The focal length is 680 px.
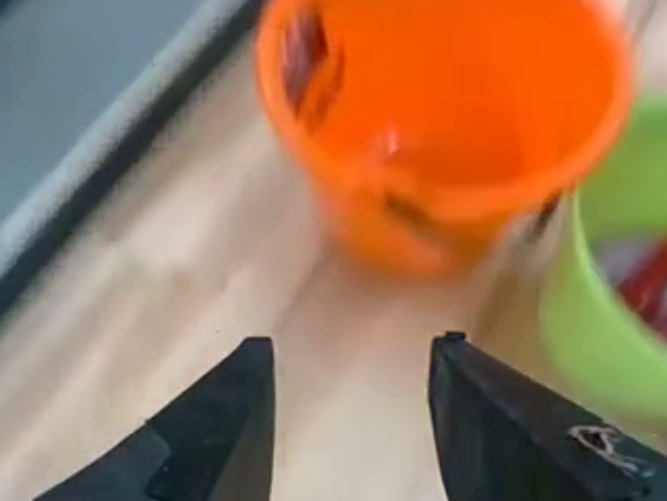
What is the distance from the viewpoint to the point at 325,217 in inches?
16.46

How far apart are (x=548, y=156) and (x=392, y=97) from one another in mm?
102

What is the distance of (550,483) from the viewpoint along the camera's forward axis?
6.7 centimetres

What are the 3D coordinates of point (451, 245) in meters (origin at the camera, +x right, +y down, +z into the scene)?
(0.058, -0.003, 0.342)

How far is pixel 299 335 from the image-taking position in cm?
39.0

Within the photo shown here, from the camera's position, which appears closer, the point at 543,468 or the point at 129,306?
the point at 543,468

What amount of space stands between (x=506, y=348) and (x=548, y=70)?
152 mm

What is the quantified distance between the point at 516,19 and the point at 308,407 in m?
0.234

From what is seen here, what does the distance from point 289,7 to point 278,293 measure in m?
0.161

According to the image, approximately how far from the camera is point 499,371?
93mm

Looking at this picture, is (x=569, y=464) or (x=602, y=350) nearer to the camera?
(x=569, y=464)

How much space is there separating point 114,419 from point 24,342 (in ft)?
0.241

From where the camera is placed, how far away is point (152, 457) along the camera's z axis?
0.217 ft

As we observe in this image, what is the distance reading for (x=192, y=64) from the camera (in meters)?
0.462

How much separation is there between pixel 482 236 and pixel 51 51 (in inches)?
60.73

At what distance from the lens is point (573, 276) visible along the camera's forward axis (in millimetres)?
302

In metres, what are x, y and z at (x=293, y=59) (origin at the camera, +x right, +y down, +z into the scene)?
(-0.021, -0.096, 0.341)

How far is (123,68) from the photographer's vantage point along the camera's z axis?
5.081 feet

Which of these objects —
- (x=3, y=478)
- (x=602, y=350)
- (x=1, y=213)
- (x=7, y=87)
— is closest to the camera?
(x=602, y=350)

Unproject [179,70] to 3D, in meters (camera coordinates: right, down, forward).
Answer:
(-0.106, -0.123, 0.460)

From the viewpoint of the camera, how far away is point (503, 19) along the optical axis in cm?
36.7

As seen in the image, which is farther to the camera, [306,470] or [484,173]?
[484,173]

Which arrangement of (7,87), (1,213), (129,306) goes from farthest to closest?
(7,87), (1,213), (129,306)
